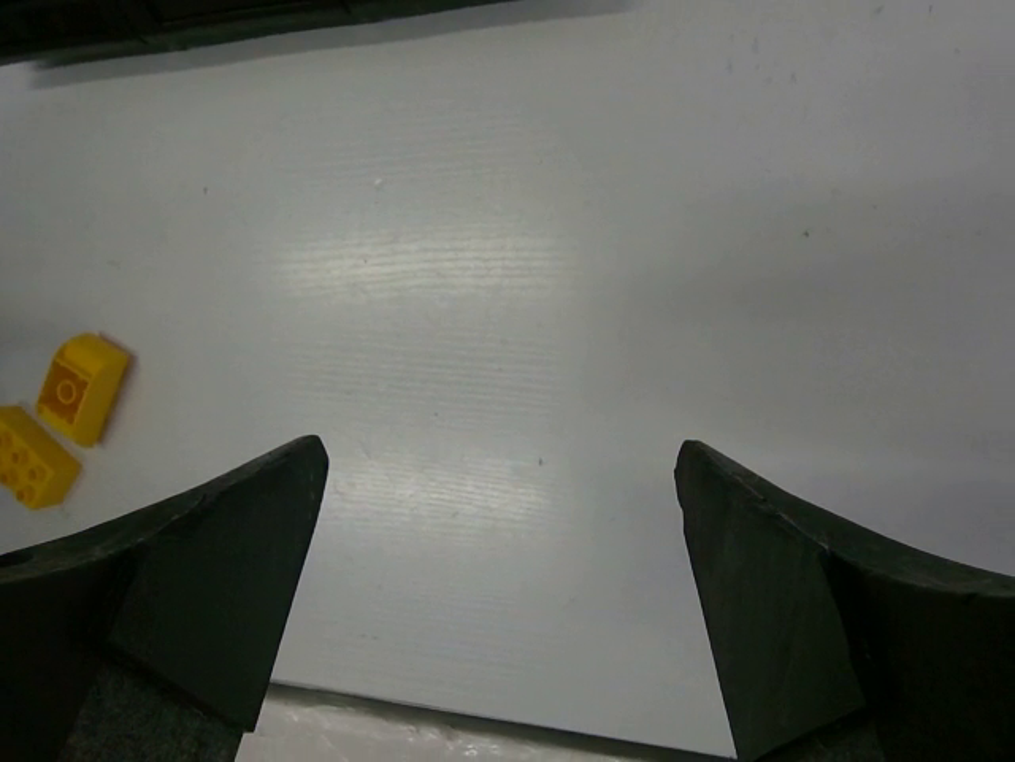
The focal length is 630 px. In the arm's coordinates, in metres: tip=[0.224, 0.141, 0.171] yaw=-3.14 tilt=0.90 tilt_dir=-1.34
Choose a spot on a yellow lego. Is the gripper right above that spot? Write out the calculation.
Yellow lego: pixel (75, 404)
Going straight down, the gripper lands at: (605, 411)
Error right in the image ≈ -0.308 m
Error up in the image ≈ -0.001 m
Image right, in the arm's axes = (cos(yaw), sin(yaw)) = (cos(-3.14), sin(-3.14)) = (-1.000, -0.002)
Image up, in the arm's axes = (-sin(yaw), cos(yaw)) = (0.002, -1.000)
Move = error right × image right + error up × image up = -0.308 × (-1.000, -0.002) + (-0.001) × (0.002, -1.000) = (0.308, 0.002) m
Goal = tip + move = (0.224, 0.141) + (0.308, 0.002) = (0.532, 0.143) m
Distance to move = √(0.308² + 0.002²) = 0.308 m
Lined up (within 0.02 m)? 0.308 ≥ 0.02, so no
